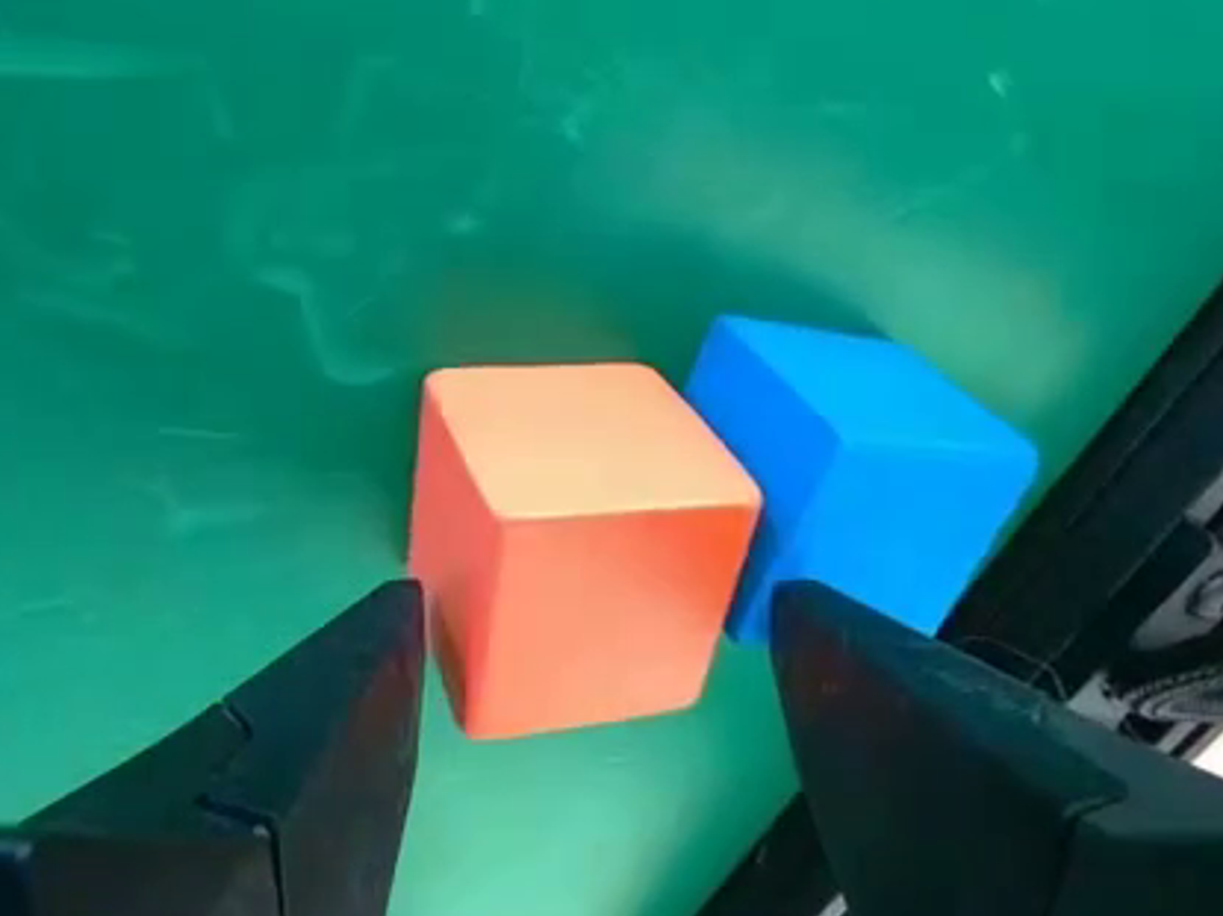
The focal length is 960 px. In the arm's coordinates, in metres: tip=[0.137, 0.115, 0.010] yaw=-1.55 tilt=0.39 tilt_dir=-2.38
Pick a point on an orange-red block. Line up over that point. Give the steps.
Orange-red block: pixel (584, 499)
Going straight down, the gripper lands at: (624, 632)
Offset right in the picture ≈ -0.007 m
Offset up in the picture ≈ 0.023 m
Picture right, in the arm's axes = (cos(yaw), sin(yaw)) = (cos(-1.55), sin(-1.55)) = (0.021, -1.000)
Picture up, in the arm's axes = (-sin(yaw), cos(yaw)) = (1.000, 0.021)
Move = offset right × picture right + offset up × picture up = -0.007 × (0.021, -1.000) + 0.023 × (1.000, 0.021) = (0.023, 0.007) m
New position = tip + move = (0.137, 0.115) + (0.023, 0.007) = (0.160, 0.122) m
Length of the move = √(0.023² + 0.007²) = 0.024 m
Lined up before moving (within 0.02 m)? 0.024 ≥ 0.02, so no
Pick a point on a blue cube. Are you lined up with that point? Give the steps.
Blue cube: pixel (894, 472)
Going straight down, the gripper lands at: (624, 632)
Offset right in the picture ≈ 0.027 m
Offset up in the picture ≈ 0.020 m
Picture right, in the arm's axes = (cos(yaw), sin(yaw)) = (cos(-1.55), sin(-1.55)) = (0.021, -1.000)
Picture up, in the arm's axes = (-sin(yaw), cos(yaw)) = (1.000, 0.021)
Move = offset right × picture right + offset up × picture up = 0.027 × (0.021, -1.000) + 0.020 × (1.000, 0.021) = (0.021, -0.027) m
New position = tip + move = (0.137, 0.115) + (0.021, -0.027) = (0.158, 0.088) m
Length of the move = √(0.021² + (-0.027)²) = 0.034 m
Lined up (within 0.02 m)? 0.034 ≥ 0.02, so no
